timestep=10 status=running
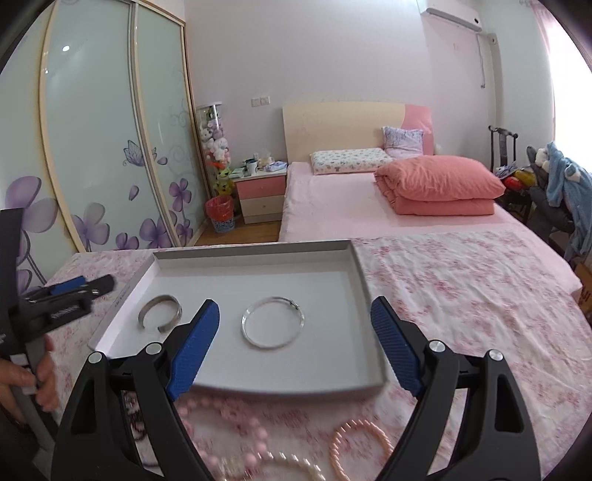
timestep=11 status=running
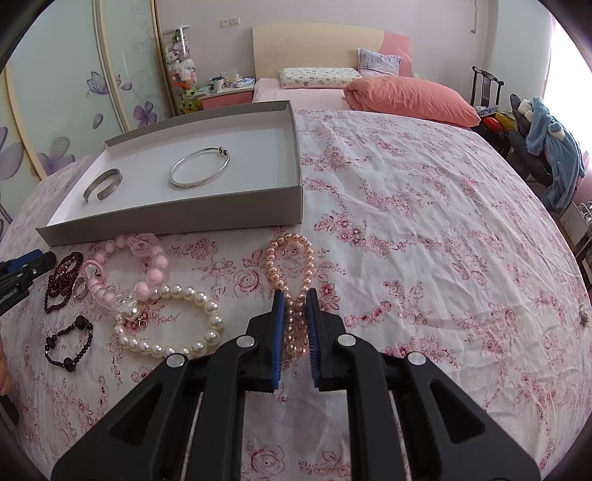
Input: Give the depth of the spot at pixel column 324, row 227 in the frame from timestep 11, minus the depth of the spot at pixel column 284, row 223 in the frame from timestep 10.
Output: -983 mm
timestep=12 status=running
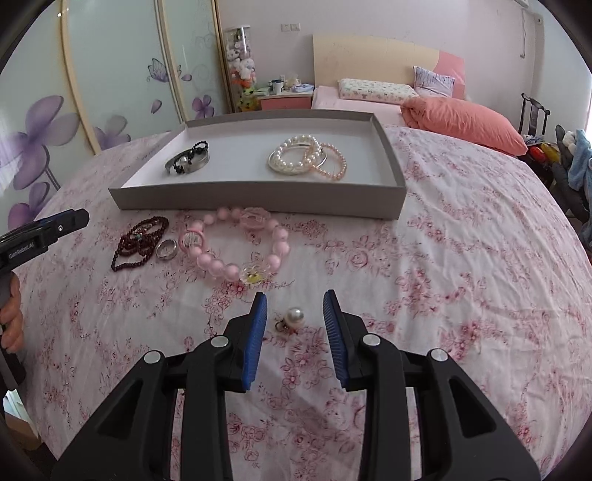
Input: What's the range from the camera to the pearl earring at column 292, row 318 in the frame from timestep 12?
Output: 131 mm
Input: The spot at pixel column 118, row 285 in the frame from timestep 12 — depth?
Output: 154 mm
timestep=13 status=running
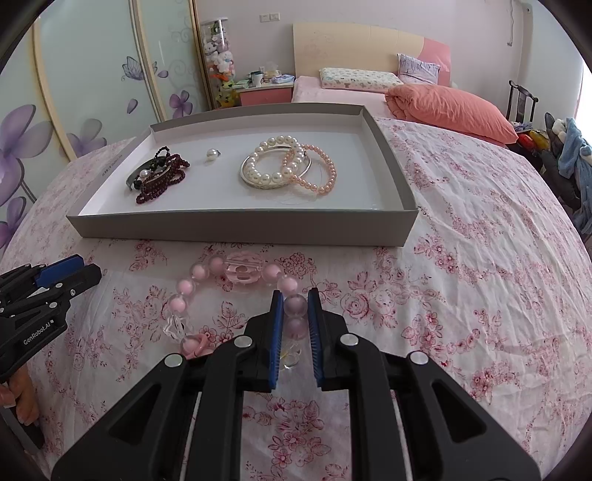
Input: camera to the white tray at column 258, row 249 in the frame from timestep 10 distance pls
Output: 324 mm
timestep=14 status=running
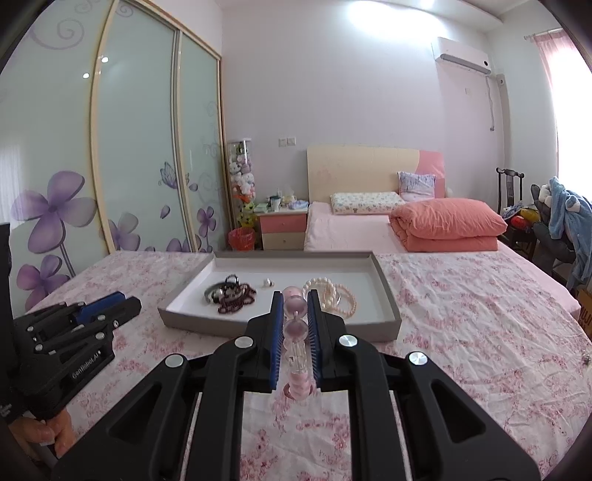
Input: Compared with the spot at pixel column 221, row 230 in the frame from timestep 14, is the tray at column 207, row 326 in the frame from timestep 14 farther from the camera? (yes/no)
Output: no
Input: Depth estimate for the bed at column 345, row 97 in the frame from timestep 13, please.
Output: 1234 mm
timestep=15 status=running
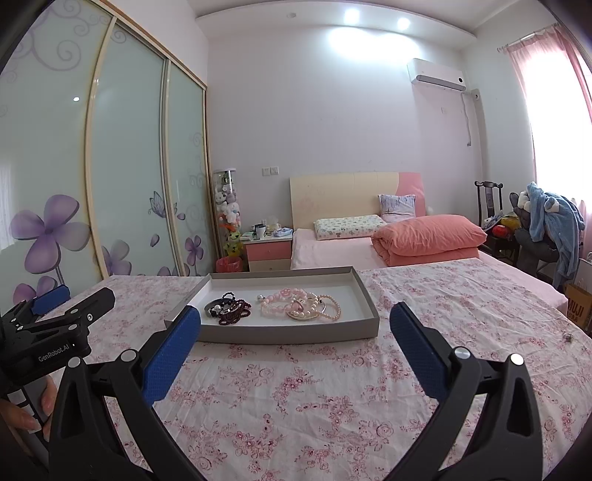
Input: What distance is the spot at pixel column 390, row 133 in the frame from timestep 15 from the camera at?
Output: 2178 mm
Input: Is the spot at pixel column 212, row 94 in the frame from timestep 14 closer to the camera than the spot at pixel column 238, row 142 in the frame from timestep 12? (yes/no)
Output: no
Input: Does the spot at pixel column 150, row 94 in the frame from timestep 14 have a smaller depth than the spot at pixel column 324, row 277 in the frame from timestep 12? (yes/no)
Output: no
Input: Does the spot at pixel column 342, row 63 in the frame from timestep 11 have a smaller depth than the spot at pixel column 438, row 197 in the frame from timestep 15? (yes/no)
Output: yes
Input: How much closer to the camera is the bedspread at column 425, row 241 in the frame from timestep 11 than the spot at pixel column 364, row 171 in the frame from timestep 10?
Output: 1505 mm
